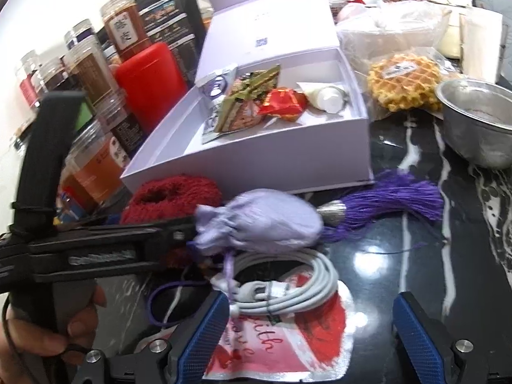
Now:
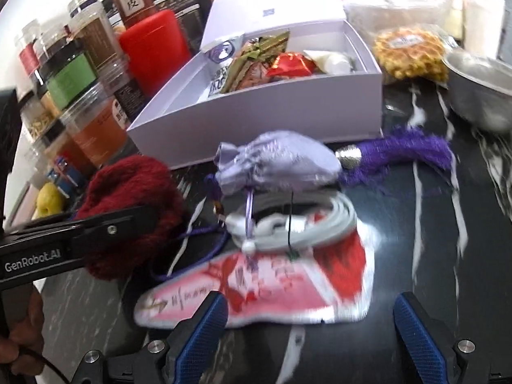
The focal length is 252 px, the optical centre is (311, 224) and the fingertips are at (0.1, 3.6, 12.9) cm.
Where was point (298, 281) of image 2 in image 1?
[279, 344]
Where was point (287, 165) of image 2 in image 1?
[264, 230]
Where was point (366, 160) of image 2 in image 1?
[350, 214]
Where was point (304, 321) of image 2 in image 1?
[284, 380]
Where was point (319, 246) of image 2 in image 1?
[300, 310]
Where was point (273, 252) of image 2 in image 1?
[256, 315]
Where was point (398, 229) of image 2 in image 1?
[382, 288]
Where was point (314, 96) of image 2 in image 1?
[300, 146]
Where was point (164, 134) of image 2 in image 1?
[157, 181]
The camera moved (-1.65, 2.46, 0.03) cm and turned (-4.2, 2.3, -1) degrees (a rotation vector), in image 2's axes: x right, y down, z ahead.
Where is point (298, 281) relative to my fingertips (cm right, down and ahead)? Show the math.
In image 1: (279, 344)
Lens distortion: too large to triangulate
Depth ~ 12.4 cm
Right of the camera = (x - centre x) * depth / focal length = (298 - 311) * 12.4 / 252 = -0.6 cm
Down from the camera = (y - centre y) * depth / focal length = (281 - 224) * 12.4 / 252 = 2.8 cm
Offset = (right, down, depth) - fingertips = (-0.6, 2.8, 12.4) - (0.1, 3.6, 12.9) = (-0.7, -0.8, -0.5) cm
Between the fingers? yes
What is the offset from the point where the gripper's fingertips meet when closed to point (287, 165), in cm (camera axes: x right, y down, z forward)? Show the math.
In image 1: (264, 230)
Lens distortion: small
Without the rotation = (264, 230) rotated by (4.2, -2.3, 1) degrees = (253, 211)
Parallax in y = 211 - 165 = 46 px
Pixels from centre = 211 - 224 = -13 px
Depth = (focal length * move down - pixels from centre * move ahead) / parallax = (252 * 2.46 - (-13) * 0.03) / 46 = (619.92 - (-0.39)) / 46 = 620.31 / 46 = 13.5 cm
Right of the camera = (x - centre x) * depth / focal length = (287 - 311) * 13.5 / 252 = -1.3 cm
Down from the camera = (y - centre y) * depth / focal length = (165 - 224) * 13.5 / 252 = -3.2 cm
Offset = (right, down, depth) - fingertips = (-1.3, -3.2, 13.5) - (0.1, 3.6, 12.9) = (-1.4, -6.8, 0.6) cm
Between the fingers? no
